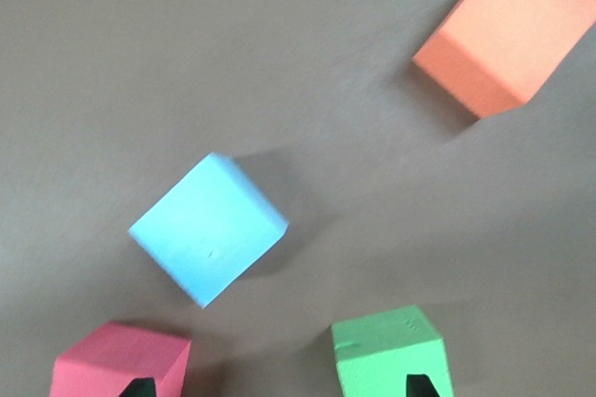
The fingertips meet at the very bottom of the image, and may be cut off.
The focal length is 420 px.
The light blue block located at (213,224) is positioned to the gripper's left.
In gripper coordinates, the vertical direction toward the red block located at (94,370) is down.
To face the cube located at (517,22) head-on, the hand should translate 11.8 cm to the right and 15.8 cm up.
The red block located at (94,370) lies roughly 13.2 cm from the fingertips.
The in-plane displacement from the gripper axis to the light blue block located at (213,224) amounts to 4.0 cm to the left and 5.4 cm up.
